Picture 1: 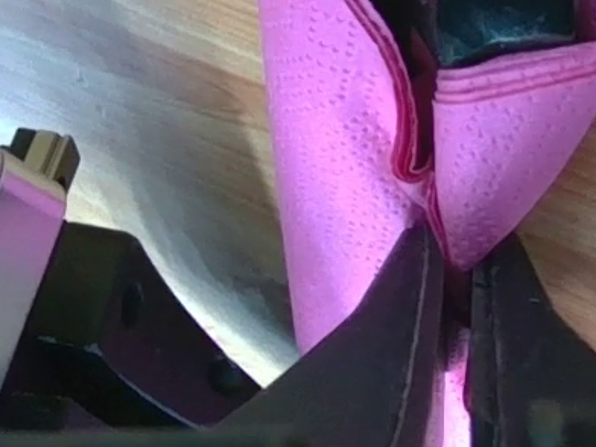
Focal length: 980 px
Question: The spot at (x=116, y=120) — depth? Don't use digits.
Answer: eight inches

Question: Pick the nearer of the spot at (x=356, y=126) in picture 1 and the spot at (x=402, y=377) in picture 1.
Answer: the spot at (x=402, y=377) in picture 1

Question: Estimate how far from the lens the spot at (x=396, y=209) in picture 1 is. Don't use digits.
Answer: five inches

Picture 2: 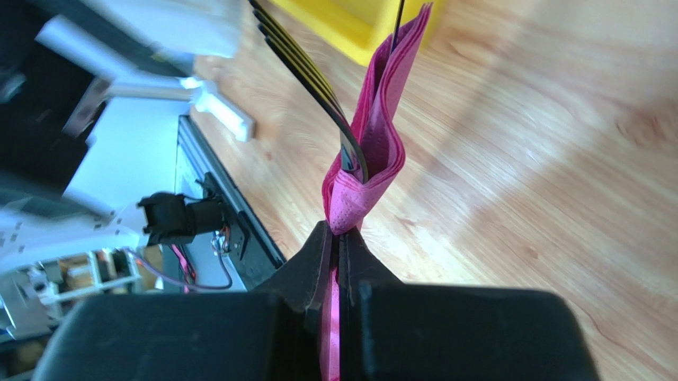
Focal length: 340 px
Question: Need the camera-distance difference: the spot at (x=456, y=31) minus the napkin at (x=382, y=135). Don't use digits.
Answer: six inches

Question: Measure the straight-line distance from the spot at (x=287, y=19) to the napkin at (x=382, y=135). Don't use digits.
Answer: fifteen inches

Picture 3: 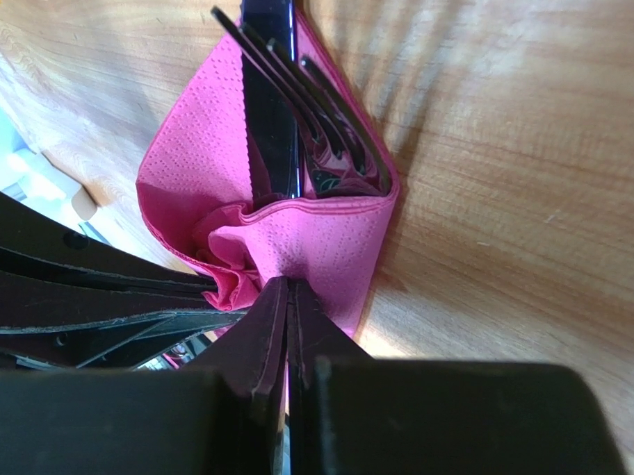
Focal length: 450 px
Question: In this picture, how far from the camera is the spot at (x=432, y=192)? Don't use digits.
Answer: three inches

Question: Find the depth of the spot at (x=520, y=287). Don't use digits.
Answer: three inches

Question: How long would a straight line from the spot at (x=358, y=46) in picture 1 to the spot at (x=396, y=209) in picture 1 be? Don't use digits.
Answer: one inch

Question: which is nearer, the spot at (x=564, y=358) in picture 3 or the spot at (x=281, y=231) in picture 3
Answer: the spot at (x=564, y=358) in picture 3

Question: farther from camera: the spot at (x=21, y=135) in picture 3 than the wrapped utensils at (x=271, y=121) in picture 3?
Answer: yes

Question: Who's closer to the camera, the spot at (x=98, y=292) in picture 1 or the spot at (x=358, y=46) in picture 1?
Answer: the spot at (x=358, y=46) in picture 1

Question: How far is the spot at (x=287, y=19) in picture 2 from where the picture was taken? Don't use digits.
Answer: seventeen inches

